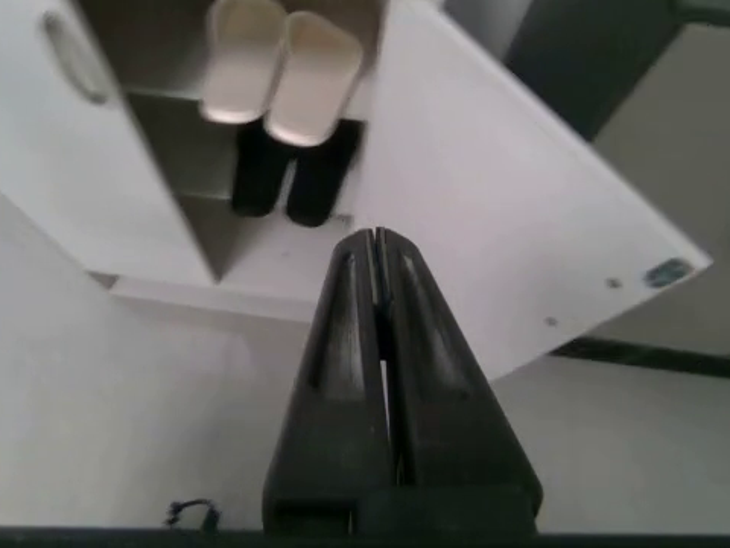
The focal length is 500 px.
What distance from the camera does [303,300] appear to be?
96.3cm

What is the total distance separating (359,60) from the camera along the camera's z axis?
547mm

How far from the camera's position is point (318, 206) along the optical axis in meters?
0.742

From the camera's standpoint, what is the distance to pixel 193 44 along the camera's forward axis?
0.552 metres

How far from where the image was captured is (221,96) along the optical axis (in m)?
0.528

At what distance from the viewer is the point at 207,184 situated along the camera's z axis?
0.747 meters

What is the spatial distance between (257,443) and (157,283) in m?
0.401

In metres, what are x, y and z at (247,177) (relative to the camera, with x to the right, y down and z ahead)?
(-0.173, -0.141, 0.719)

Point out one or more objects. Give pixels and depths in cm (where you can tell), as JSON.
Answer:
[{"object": "black slippers", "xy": [318, 184], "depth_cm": 73.2}, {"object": "open door", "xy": [510, 227]}, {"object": "white slippers", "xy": [282, 69], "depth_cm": 55.1}]

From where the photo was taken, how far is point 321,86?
0.541 meters

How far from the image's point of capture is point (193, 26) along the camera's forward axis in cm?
54.7

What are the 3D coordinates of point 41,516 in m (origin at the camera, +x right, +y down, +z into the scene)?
(-0.609, 0.457, 0.899)
